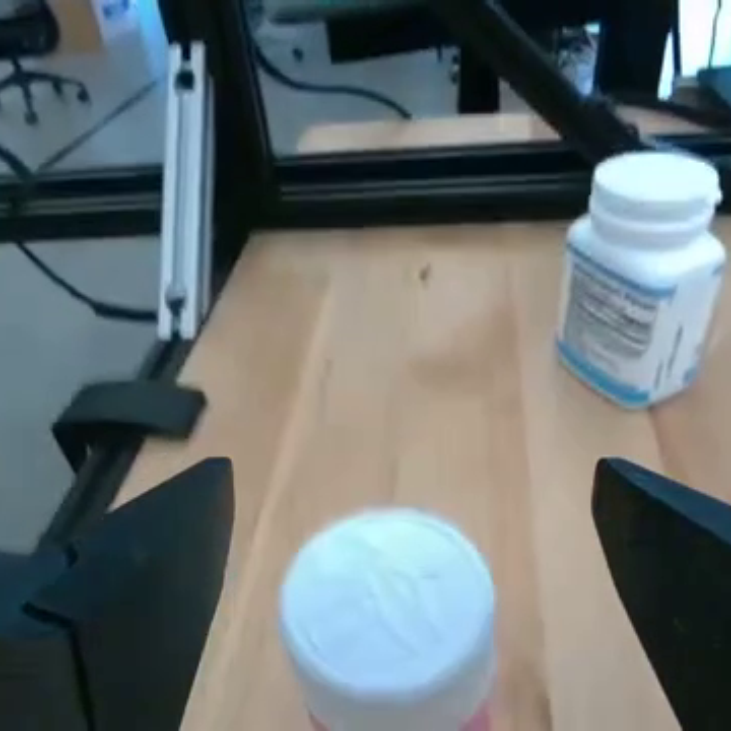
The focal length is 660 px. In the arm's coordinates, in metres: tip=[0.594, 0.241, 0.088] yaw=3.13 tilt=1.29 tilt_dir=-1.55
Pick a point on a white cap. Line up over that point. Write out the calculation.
White cap: at (388, 587)
Spot straight below the gripper: (427, 550)
Gap right in the picture ≈ -0.008 m
Gap up in the picture ≈ -0.006 m
Picture right, in the arm's axes = (cos(yaw), sin(yaw)) = (cos(3.13), sin(3.13)) = (-1.000, 0.012)
Picture up, in the arm's axes = (-sin(yaw), cos(yaw)) = (-0.012, -1.000)
Move = gap right · picture right + gap up · picture up = -0.008 · (-1.000, 0.012) + (-0.006) · (-0.012, -1.000) = (0.008, 0.006) m
Goal = tip + move = (0.594, 0.241) + (0.008, 0.006) = (0.602, 0.247) m
Distance to move = √(0.008² + 0.006²) = 0.010 m
Lined up before moving (within 0.02 m)? 0.010 < 0.02, so yes
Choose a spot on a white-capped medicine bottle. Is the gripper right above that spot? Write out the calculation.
White-capped medicine bottle: at (644, 252)
Spot straight below the gripper: (427, 550)
Gap right in the picture ≈ 0.081 m
Gap up in the picture ≈ 0.121 m
Picture right, in the arm's axes = (cos(yaw), sin(yaw)) = (cos(3.13), sin(3.13)) = (-1.000, 0.012)
Picture up, in the arm's axes = (-sin(yaw), cos(yaw)) = (-0.012, -1.000)
Move = gap right · picture right + gap up · picture up = 0.081 · (-1.000, 0.012) + 0.121 · (-0.012, -1.000) = (-0.082, -0.120) m
Goal = tip + move = (0.594, 0.241) + (-0.082, -0.120) = (0.512, 0.121) m
Distance to move = √((-0.082)² + (-0.120)²) = 0.145 m
Lined up (within 0.02 m)? 0.145 ≥ 0.02, so no
